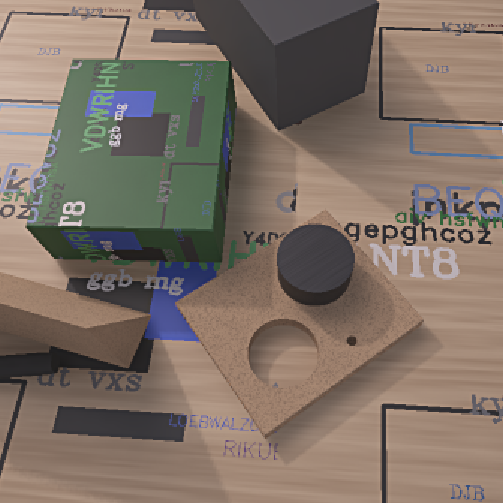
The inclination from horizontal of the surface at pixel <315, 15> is 0 deg.
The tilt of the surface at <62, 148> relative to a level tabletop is 0 deg.
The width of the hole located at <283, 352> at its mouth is 4.0 cm.
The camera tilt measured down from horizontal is 61 deg.
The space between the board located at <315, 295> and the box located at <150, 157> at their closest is 1.1 cm.
